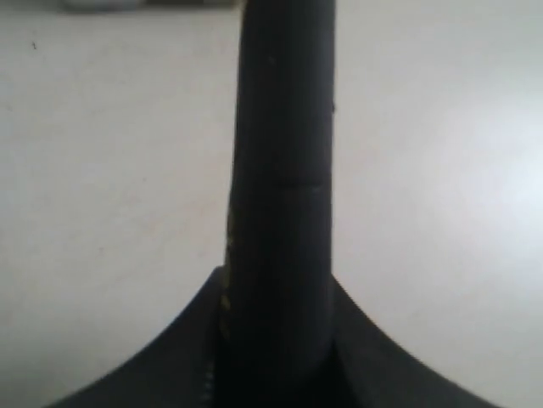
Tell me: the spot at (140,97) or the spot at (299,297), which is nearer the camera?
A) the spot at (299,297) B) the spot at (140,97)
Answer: A
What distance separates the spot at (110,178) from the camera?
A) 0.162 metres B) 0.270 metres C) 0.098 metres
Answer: A
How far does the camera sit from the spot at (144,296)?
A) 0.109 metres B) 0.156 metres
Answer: B
